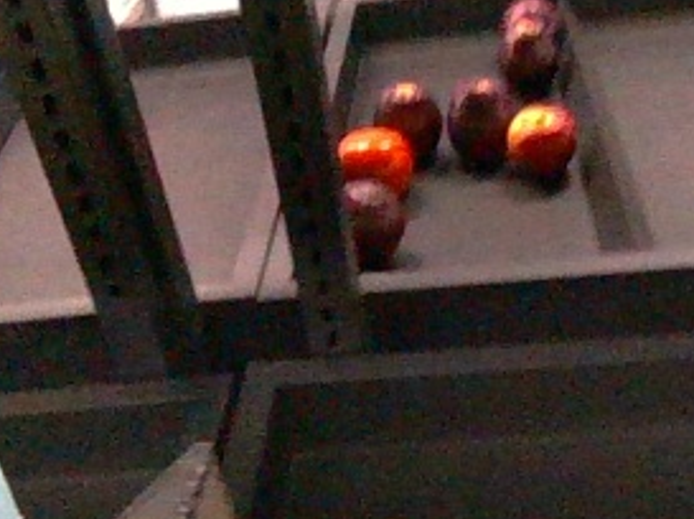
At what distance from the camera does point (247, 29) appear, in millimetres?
691 millimetres
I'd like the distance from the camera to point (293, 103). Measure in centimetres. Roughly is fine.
72 centimetres
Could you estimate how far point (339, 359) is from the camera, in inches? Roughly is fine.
32 inches
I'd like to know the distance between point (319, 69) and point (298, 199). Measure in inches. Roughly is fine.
4 inches
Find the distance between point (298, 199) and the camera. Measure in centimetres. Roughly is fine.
76 centimetres
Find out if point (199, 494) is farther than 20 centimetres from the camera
No
